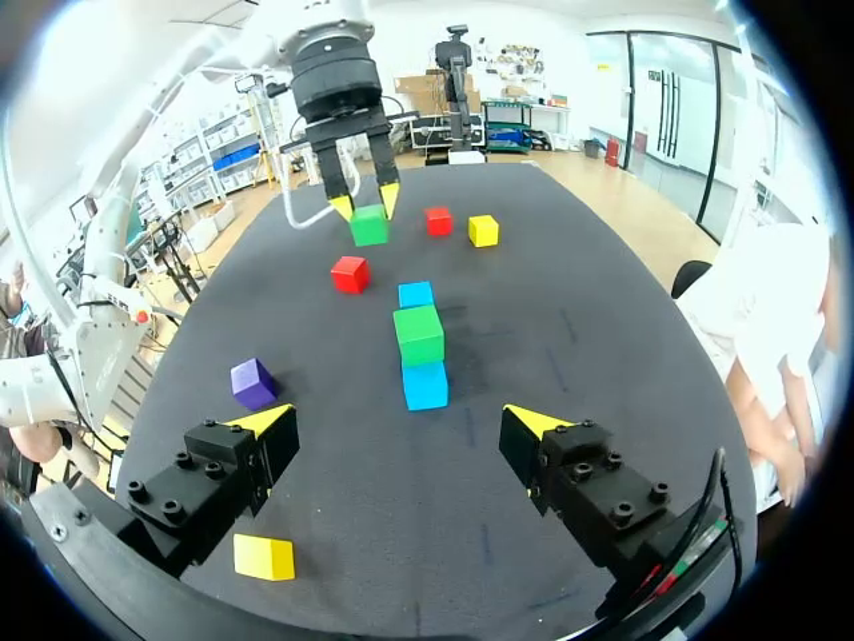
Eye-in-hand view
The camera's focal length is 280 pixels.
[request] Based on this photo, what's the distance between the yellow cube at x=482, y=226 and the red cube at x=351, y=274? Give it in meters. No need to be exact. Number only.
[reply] 0.17
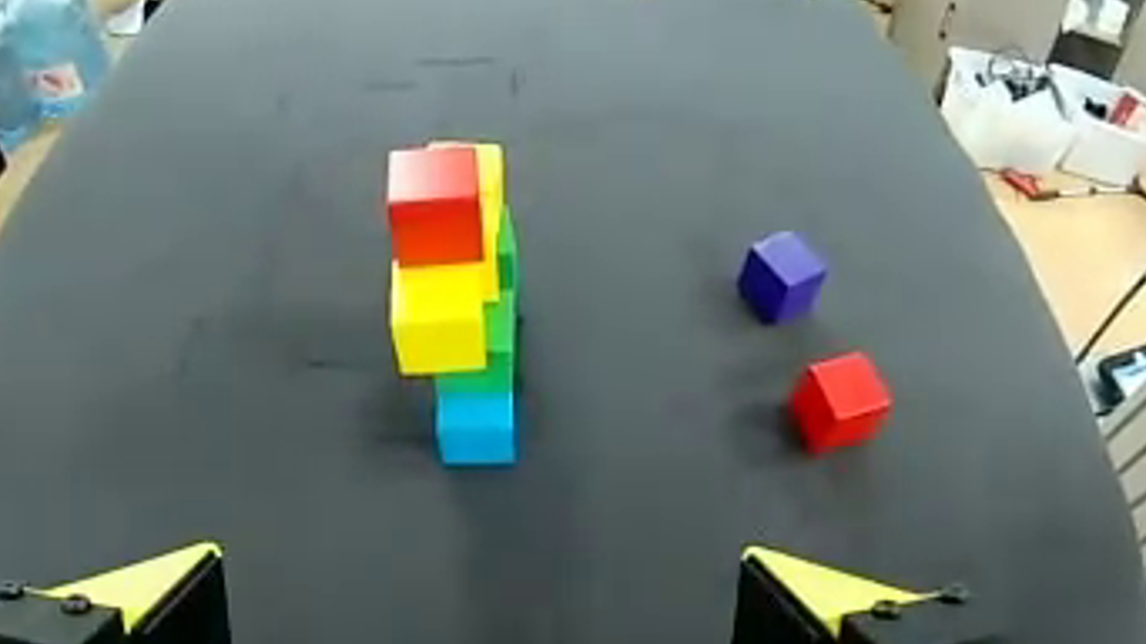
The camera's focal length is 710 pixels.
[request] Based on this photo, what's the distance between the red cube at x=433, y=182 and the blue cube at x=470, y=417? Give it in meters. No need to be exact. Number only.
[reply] 0.10
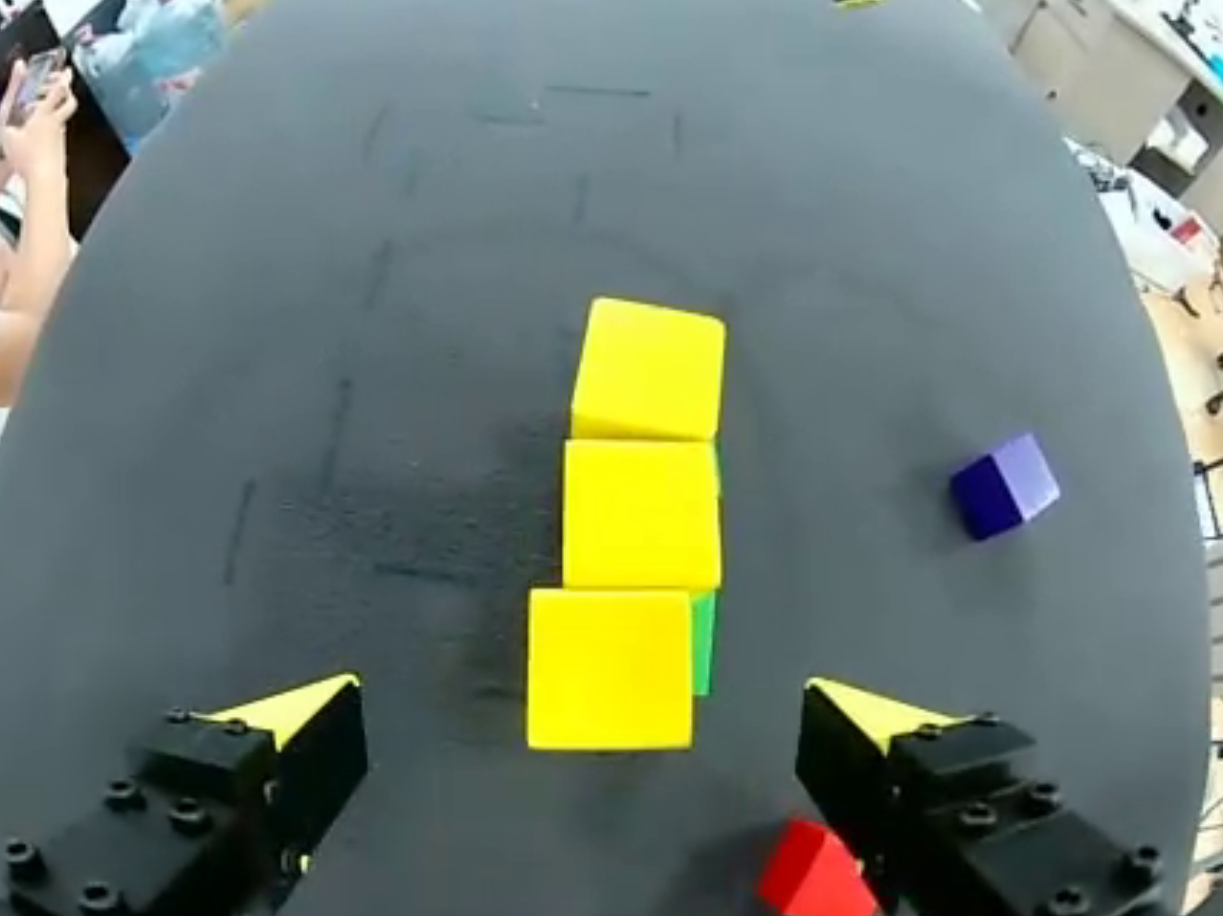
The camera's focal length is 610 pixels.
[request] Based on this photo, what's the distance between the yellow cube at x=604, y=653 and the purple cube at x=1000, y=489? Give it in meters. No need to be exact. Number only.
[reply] 0.18
